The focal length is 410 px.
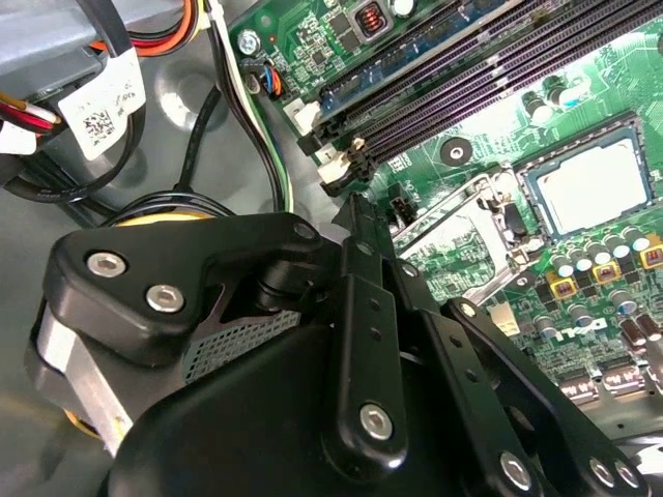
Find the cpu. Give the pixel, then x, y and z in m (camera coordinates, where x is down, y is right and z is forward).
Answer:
(594, 185), at (-0.023, 0.100, 0.155)

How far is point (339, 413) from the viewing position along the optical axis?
6.4cm

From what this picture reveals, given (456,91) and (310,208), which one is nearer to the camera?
(456,91)

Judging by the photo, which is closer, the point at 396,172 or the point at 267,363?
the point at 267,363

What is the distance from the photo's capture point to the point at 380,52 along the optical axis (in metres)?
0.134

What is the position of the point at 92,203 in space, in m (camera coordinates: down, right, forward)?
(-0.020, -0.113, 0.194)

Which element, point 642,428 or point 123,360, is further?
point 642,428

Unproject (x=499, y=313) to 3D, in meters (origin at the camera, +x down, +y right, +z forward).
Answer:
(0.033, 0.082, 0.199)

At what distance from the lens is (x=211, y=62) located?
158mm

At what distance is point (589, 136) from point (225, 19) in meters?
0.136

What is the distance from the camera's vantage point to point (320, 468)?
0.199ft

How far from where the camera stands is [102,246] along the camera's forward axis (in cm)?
7.6

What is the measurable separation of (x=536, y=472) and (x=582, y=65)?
129 mm

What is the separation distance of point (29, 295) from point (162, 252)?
113mm

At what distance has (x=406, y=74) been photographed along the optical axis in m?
0.138

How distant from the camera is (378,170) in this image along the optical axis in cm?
16.5

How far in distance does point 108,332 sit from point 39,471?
0.361 ft

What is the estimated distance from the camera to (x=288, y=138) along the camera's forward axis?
0.167 metres
